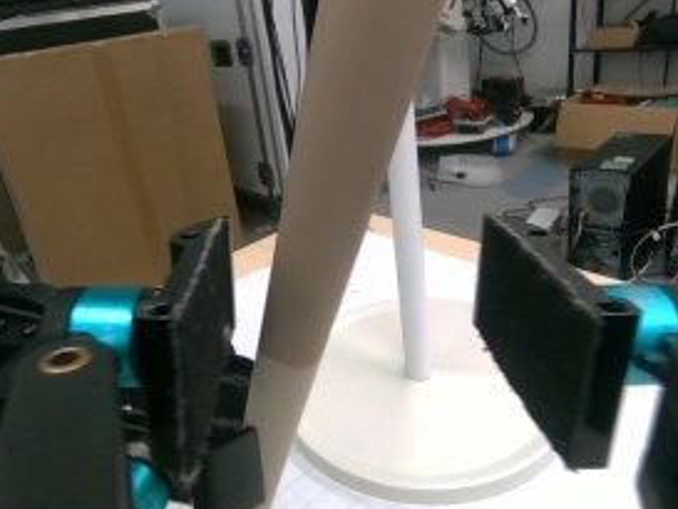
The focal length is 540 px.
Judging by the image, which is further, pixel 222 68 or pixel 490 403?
pixel 222 68

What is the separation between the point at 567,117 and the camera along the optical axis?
2.512 meters

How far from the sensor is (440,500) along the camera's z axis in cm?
32.3

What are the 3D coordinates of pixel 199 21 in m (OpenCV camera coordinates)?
(-0.575, -0.964, 2.158)

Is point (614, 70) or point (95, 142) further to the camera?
point (614, 70)

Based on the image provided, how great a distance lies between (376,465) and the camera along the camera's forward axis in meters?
0.339

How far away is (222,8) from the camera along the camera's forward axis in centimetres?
205.1

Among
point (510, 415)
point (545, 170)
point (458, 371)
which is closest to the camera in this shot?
point (510, 415)

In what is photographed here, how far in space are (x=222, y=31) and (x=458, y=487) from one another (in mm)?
2127

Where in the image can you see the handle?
(358, 127)

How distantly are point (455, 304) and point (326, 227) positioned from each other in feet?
1.347

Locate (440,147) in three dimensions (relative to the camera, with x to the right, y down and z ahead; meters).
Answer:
(0.534, -0.568, 2.891)

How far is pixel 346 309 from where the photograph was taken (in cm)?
52.6

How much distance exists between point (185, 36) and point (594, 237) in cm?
143.5

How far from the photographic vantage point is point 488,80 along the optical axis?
3.219 metres

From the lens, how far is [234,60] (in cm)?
212.0

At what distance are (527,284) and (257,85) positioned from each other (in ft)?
7.017

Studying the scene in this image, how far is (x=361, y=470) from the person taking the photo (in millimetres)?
337
